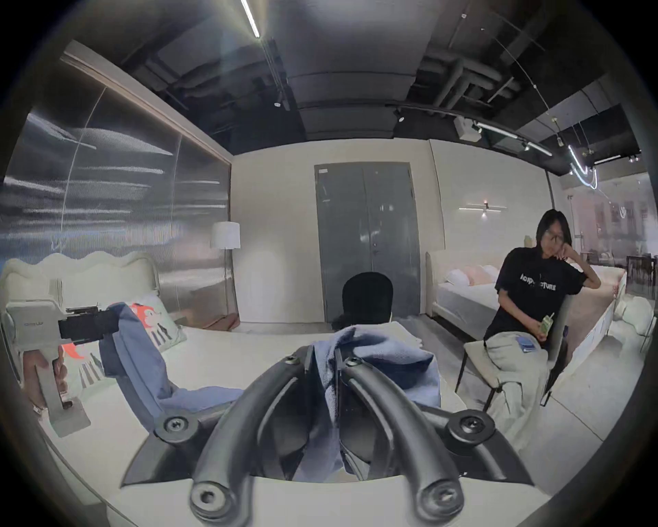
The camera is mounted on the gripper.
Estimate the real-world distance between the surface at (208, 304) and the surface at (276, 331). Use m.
about 1.00 meters
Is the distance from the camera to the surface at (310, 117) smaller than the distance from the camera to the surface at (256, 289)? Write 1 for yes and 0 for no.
1
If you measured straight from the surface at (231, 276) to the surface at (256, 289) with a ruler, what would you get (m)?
about 0.45 meters
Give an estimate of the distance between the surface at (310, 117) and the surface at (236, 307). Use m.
about 2.96 meters
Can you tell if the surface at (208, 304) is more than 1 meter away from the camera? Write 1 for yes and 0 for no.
1
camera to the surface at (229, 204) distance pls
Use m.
about 2.78 meters
